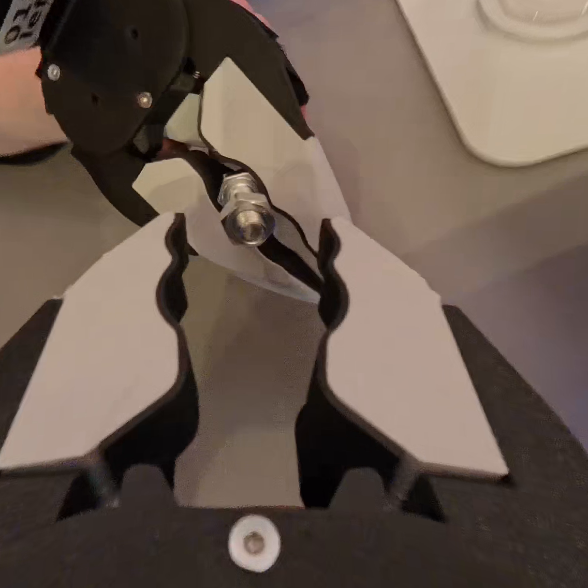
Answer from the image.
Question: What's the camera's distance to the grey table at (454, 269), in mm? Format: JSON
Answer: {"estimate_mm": 244}

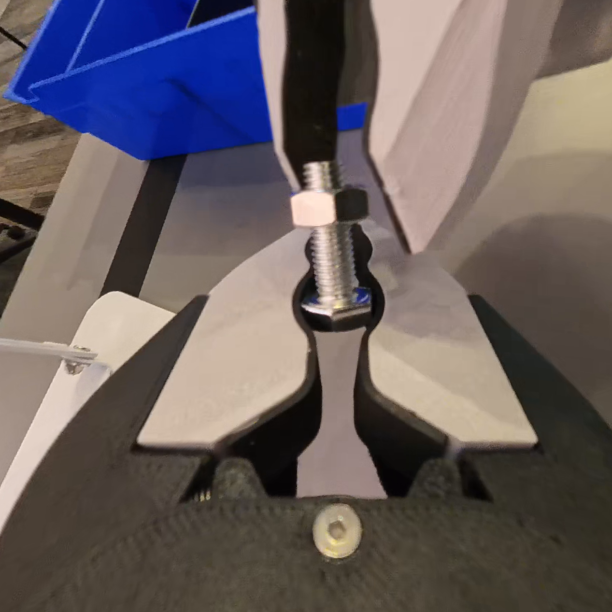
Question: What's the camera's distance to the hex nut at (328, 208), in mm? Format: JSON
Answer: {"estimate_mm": 78}

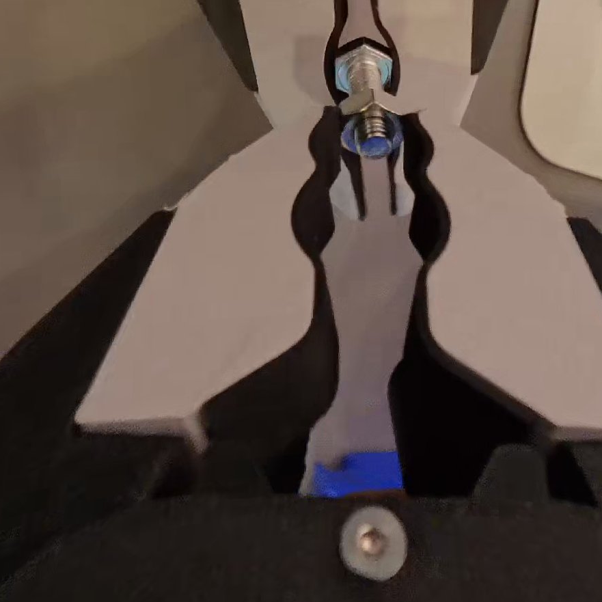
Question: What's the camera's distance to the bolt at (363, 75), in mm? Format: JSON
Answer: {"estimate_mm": 141}

